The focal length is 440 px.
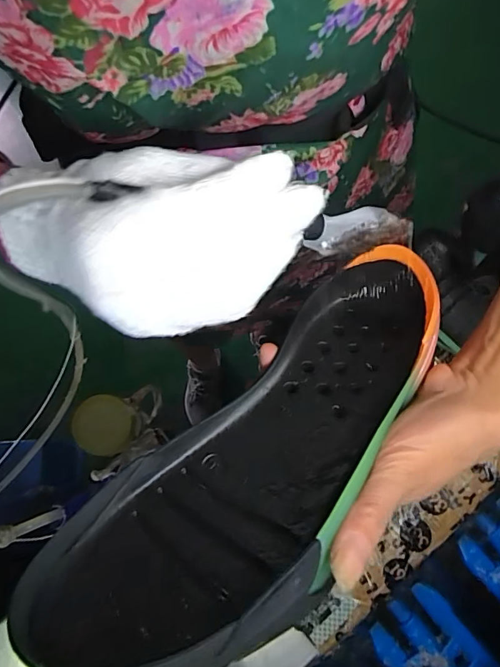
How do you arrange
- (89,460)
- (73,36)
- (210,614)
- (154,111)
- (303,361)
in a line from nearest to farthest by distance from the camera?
(73,36)
(210,614)
(154,111)
(303,361)
(89,460)

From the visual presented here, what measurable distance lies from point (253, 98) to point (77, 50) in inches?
3.32

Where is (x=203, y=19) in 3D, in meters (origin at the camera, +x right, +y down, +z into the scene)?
(-0.017, -0.113, 0.158)

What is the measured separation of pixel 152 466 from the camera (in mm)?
226

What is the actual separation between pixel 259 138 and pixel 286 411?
179 mm

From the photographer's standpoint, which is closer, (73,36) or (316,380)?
(73,36)

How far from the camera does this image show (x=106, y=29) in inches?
6.01

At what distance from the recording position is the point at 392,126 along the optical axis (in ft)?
1.202

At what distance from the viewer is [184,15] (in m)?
0.155

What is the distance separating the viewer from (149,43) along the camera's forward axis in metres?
0.162

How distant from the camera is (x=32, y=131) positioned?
14.71 inches

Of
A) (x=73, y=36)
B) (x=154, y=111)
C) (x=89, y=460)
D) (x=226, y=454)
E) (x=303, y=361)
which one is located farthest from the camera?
(x=89, y=460)

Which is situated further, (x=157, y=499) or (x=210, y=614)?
(x=157, y=499)

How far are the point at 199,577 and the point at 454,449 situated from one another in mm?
128

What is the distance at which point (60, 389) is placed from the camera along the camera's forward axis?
458mm

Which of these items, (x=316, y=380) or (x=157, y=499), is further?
(x=316, y=380)

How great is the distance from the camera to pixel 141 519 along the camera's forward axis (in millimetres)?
214

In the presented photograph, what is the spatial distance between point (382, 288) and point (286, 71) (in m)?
0.140

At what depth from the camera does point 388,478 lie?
0.198 metres

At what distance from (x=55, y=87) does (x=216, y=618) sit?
21.7 cm

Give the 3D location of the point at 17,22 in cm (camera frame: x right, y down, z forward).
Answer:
(-7.8, -10.4, 14.8)

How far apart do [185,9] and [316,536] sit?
0.201 m

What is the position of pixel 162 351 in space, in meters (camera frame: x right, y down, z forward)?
(-0.266, 0.053, 1.346)
